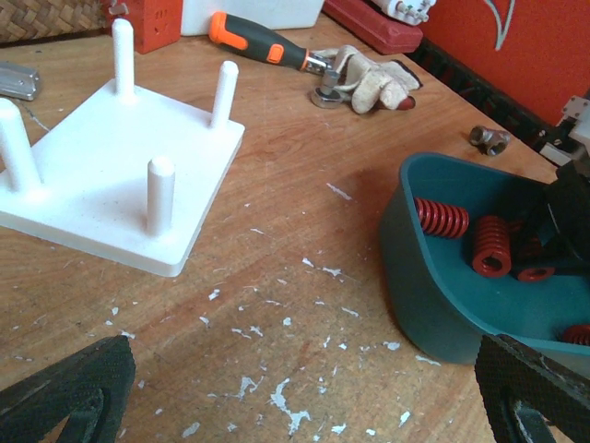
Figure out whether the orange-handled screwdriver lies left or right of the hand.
Left.

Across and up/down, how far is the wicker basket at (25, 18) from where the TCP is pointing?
Left 0.233 m / up 0.099 m.

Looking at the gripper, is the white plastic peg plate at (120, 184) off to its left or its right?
Left.

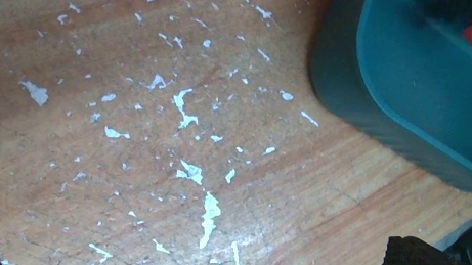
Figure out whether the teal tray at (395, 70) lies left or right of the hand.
Right.

